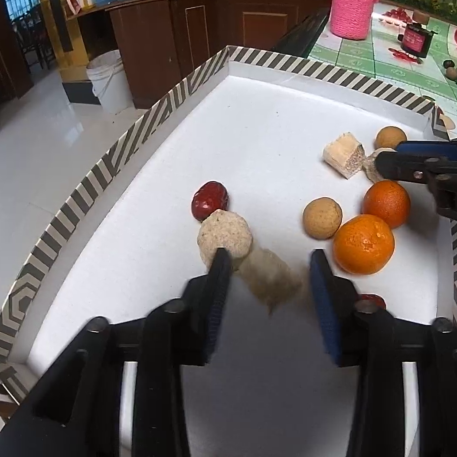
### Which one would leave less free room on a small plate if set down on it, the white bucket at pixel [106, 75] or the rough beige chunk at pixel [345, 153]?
the white bucket

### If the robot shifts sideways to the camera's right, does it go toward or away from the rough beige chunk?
toward

